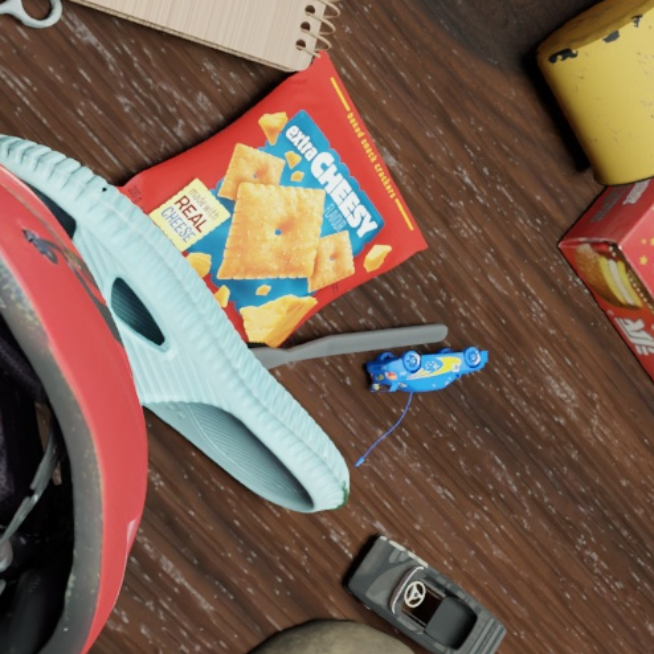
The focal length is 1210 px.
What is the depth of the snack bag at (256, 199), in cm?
66.8
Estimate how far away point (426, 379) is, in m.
0.695
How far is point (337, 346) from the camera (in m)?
0.680
